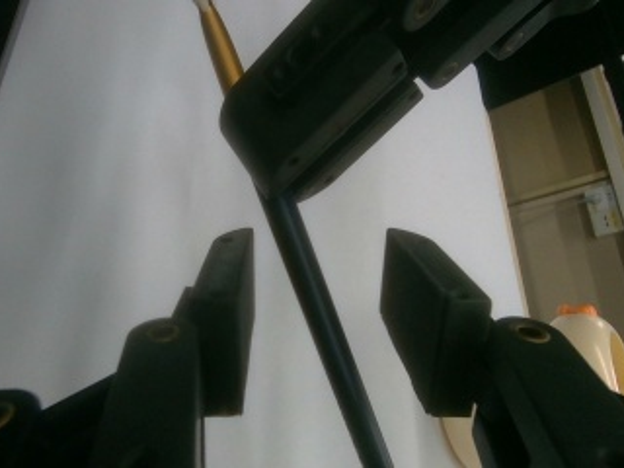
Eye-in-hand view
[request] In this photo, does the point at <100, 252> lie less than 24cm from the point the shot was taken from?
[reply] Yes
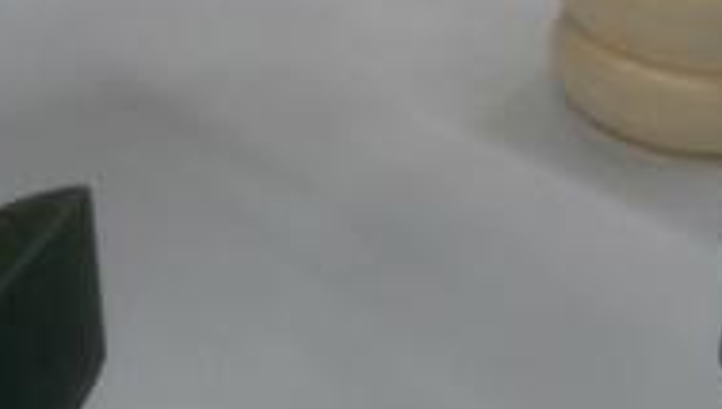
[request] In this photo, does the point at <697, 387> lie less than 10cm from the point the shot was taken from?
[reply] No
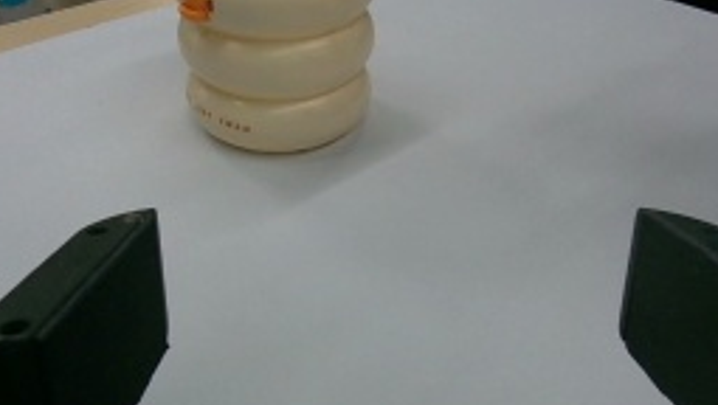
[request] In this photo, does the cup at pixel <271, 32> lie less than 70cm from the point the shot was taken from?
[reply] Yes
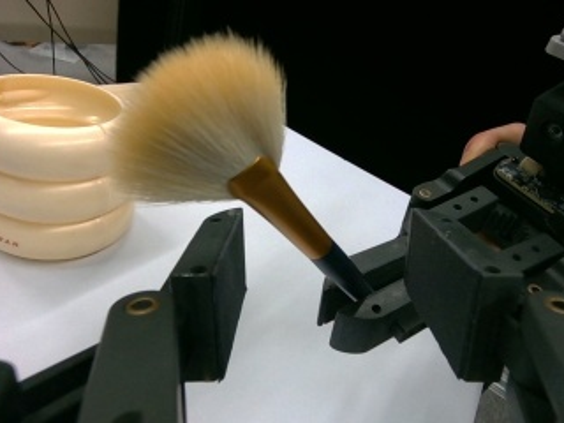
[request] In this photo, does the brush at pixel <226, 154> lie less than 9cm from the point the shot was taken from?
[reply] Yes
